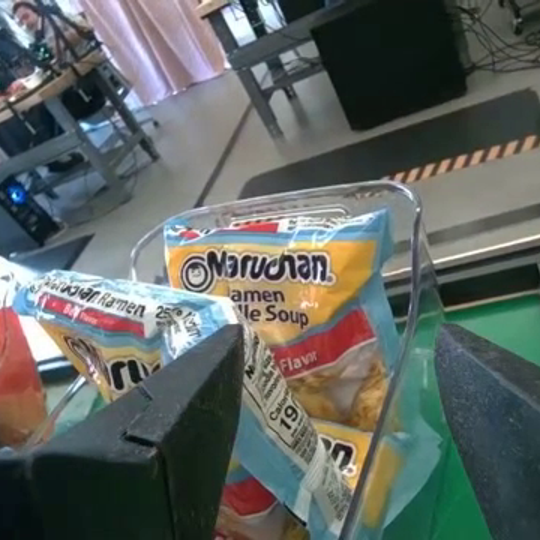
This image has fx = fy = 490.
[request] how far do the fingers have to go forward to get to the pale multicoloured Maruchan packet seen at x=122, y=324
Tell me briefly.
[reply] About 3.9 cm, forward only.
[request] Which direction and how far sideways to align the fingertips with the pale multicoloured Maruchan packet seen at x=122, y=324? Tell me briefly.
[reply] 6.7 cm left to line up with the pale multicoloured Maruchan packet seen at x=122, y=324.
